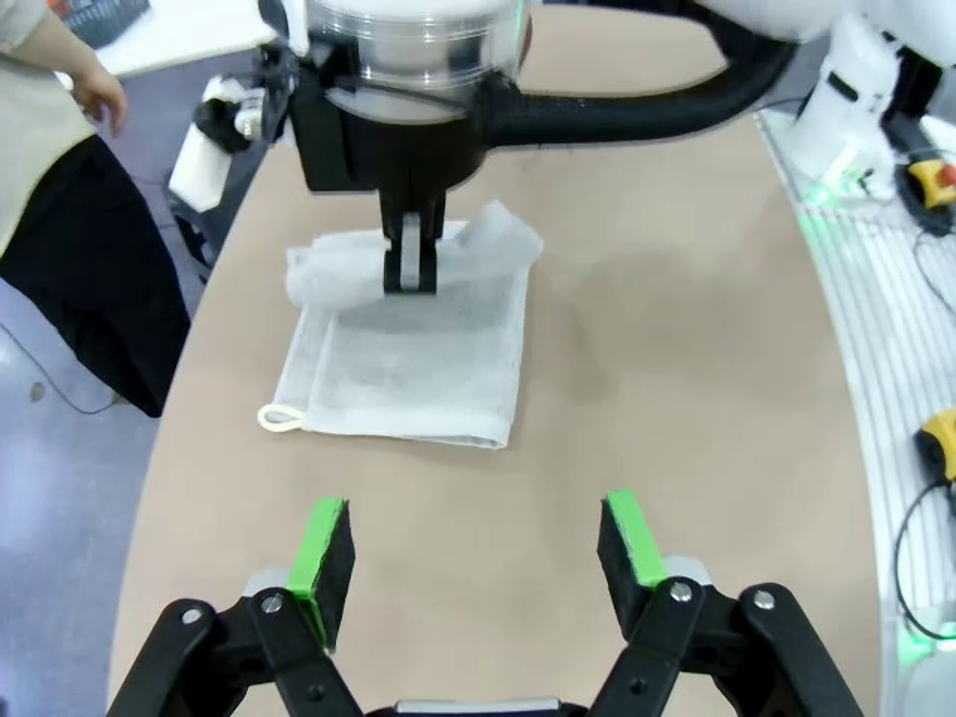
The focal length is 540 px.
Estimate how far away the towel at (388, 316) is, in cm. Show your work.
Real span ≈ 18.8 cm
Edge pixels: (303, 310), (523, 327)
Span in the image = sqrt((523 - 303)^2 + (327 - 310)^2) = 221 px
Distance = focal length * real span / span in the image = 540 * 18.8 / 221 = 45.9 cm
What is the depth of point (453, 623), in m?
0.33
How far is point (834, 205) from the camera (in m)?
0.69
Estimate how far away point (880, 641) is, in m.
0.30
